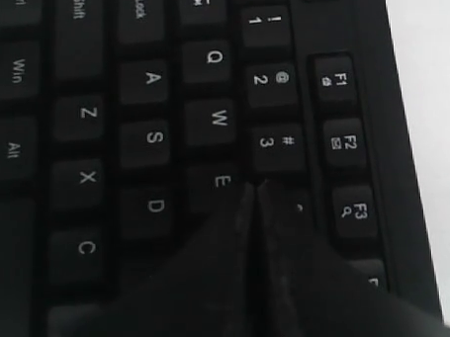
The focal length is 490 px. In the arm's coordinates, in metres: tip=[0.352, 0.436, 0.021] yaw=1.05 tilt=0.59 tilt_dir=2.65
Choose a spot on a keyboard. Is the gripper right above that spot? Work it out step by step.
Keyboard: at (121, 86)
Going straight down, the gripper lands at: (253, 241)
Error right in the image ≈ -0.040 m
Error up in the image ≈ 0.044 m
Image right, in the arm's axes = (cos(yaw), sin(yaw)) = (cos(1.05), sin(1.05)) = (0.498, 0.867)
Image up, in the arm's axes = (-sin(yaw), cos(yaw)) = (-0.867, 0.498)
Move = error right * image right + error up * image up = -0.040 * (0.498, 0.867) + 0.044 * (-0.867, 0.498) = (-0.058, -0.013) m
Goal = tip + move = (0.352, 0.436) + (-0.058, -0.013) = (0.294, 0.423) m
Length of the move = sqrt((-0.058)^2 + (-0.013)^2) = 0.059 m
Lined up (within 0.02 m)? 0.059 >= 0.02, so no
